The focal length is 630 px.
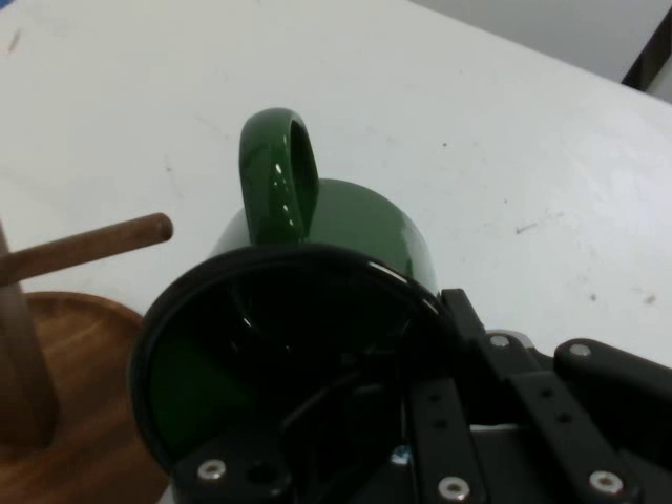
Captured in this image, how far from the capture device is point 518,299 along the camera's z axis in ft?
1.420

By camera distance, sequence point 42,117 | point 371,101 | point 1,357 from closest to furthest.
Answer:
1. point 1,357
2. point 42,117
3. point 371,101

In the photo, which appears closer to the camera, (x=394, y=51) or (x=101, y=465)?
(x=101, y=465)

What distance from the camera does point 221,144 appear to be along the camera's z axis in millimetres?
457

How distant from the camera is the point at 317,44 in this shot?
564 mm

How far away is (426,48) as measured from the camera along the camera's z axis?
0.601m

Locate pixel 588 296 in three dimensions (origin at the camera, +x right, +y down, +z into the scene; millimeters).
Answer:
(177, 32, 449)

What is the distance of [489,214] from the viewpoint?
0.479 meters

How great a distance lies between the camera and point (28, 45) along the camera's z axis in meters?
0.474

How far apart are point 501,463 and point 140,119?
40.6 centimetres

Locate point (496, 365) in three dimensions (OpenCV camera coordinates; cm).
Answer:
(3.4, 2.5, 13.8)

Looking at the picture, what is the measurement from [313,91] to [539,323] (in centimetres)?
25.5

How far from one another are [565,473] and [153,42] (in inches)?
19.48

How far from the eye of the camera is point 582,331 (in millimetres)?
428

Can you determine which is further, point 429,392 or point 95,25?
point 95,25

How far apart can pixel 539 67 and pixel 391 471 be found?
1.953ft

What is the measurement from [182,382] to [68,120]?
1.066 ft

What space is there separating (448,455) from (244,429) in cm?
4.0

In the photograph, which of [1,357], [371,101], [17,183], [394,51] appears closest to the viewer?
[1,357]

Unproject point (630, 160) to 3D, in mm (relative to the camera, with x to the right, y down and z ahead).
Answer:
(259, -80, 564)

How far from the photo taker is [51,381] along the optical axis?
280 mm

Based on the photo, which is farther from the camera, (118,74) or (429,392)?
(118,74)

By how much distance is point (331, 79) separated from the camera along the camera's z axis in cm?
53.7
